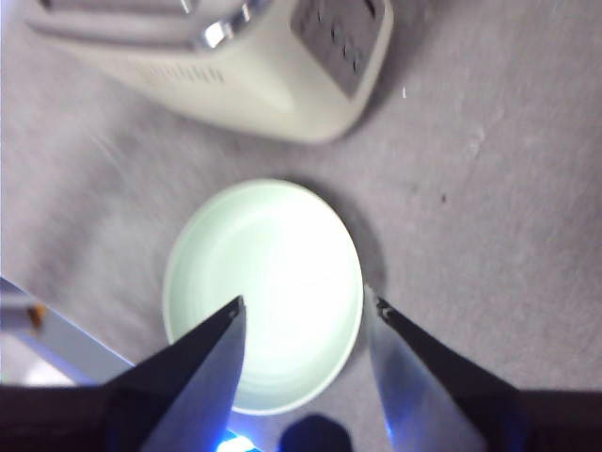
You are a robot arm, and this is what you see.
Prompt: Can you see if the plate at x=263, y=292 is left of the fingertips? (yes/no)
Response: Yes.

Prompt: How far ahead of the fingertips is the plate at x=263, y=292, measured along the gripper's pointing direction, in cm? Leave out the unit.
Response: 22.9

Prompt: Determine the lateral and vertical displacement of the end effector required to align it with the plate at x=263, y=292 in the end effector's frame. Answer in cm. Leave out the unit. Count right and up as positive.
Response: (-4.1, -12.9)

